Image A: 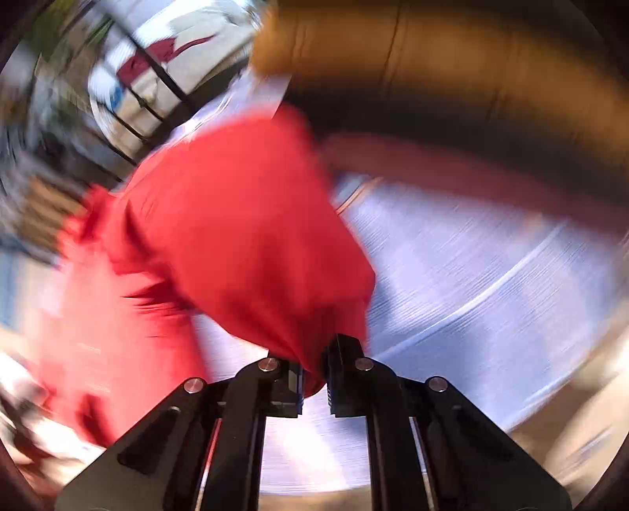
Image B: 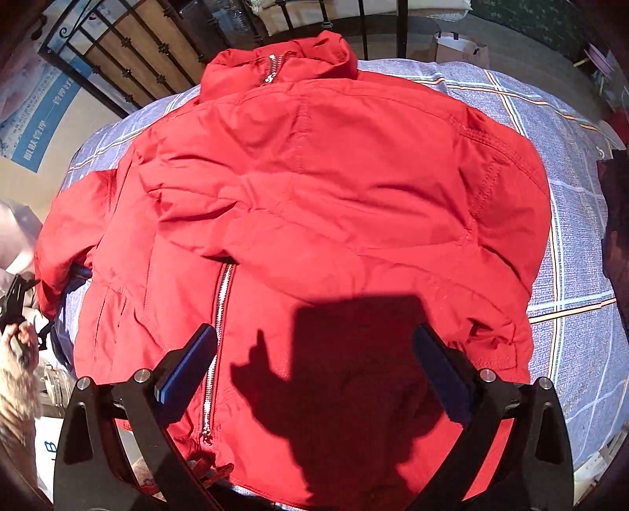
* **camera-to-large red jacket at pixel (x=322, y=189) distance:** 182 millimetres
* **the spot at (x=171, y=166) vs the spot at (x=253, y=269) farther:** the spot at (x=171, y=166)
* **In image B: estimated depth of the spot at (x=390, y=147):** 150 millimetres
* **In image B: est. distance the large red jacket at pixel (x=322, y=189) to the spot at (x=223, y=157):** 103 millimetres
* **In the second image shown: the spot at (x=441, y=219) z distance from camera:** 154 millimetres
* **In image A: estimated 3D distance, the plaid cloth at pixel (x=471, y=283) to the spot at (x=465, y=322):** 34 millimetres
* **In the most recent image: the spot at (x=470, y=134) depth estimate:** 132 millimetres
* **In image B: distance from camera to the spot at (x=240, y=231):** 191 millimetres
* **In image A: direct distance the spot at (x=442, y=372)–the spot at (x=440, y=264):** 91 millimetres
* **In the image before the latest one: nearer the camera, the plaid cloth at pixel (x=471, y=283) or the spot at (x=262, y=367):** the spot at (x=262, y=367)
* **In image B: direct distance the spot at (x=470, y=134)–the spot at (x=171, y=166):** 277 millimetres
